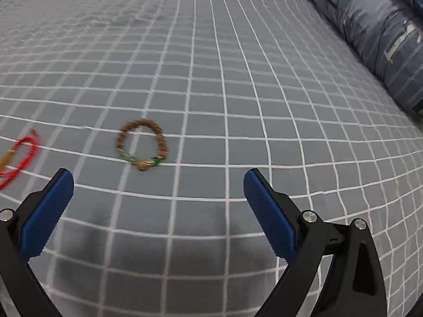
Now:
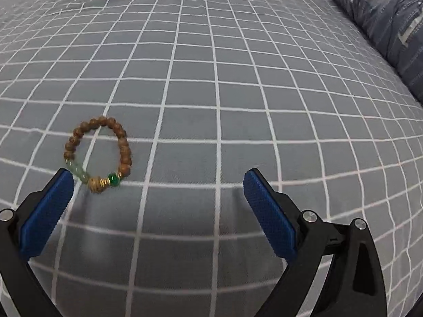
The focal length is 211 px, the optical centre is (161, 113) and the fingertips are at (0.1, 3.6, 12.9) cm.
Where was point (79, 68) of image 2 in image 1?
[116, 81]
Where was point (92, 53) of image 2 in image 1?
[124, 69]
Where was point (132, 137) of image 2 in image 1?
[166, 133]
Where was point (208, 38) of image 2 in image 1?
[217, 61]
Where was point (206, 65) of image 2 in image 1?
[216, 83]
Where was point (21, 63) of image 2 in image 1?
[59, 72]
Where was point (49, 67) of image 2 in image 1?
[88, 78]
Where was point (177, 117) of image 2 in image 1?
[197, 120]
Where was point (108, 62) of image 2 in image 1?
[140, 77]
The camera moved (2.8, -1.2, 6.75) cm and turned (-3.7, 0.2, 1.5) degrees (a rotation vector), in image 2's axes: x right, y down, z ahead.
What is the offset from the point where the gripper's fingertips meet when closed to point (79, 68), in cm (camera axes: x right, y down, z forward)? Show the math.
Match in image 1: (116, 81)
Lens distortion: too large to triangulate
Estimated depth ~ 23.1 cm
Right of the camera ~ -9.6 cm
Down from the camera ~ -5.3 cm
From the fingertips = (right, down, depth) - fingertips = (-9.6, -5.3, 23.1) - (0.1, 3.6, 12.9) = (-9.7, -8.9, 10.2) cm
Between the fingers? no
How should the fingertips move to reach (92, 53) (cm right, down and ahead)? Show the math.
Match in image 1: (124, 69)
Lens distortion: too large to triangulate
Estimated depth ~ 25.2 cm
Right of the camera ~ -8.8 cm
Down from the camera ~ -7.6 cm
From the fingertips = (right, down, depth) - fingertips = (-8.8, -7.6, 25.2) - (0.1, 3.6, 12.9) = (-8.9, -11.2, 12.3) cm
Between the fingers? no
